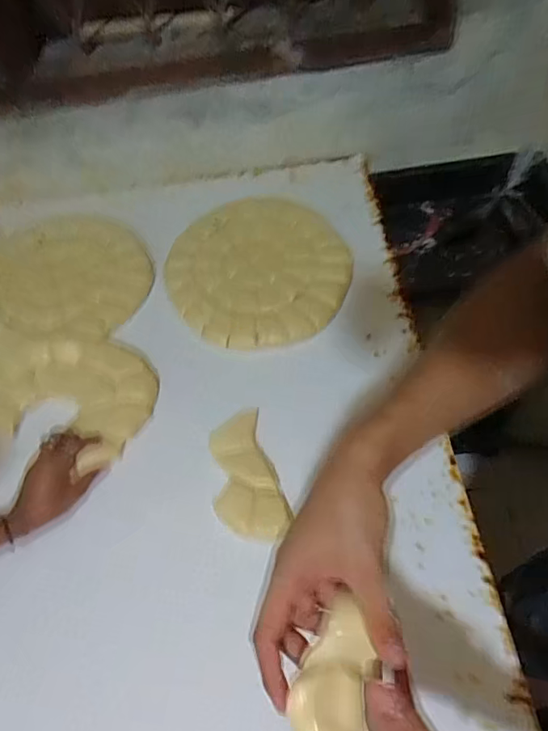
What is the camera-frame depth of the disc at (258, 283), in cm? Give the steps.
Edges: (163, 271), (353, 271)
Physical size across the view ≈ 28.3 cm
Size in the image = 353 - 163 = 190 px
Focal length ≈ 510 px
Depth = focal length * physical size / size in the image = 510 * 28.3 / 190 = 76.0 cm
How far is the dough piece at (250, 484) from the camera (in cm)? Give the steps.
Edges: (231, 417), (274, 543)
Physical size across the view ≈ 16.1 cm
Size in the image = sqrt((274 - 231)^2 + (543 - 417)^2) = 133 px
Depth = focal length * physical size / size in the image = 510 * 16.1 / 133 = 61.7 cm
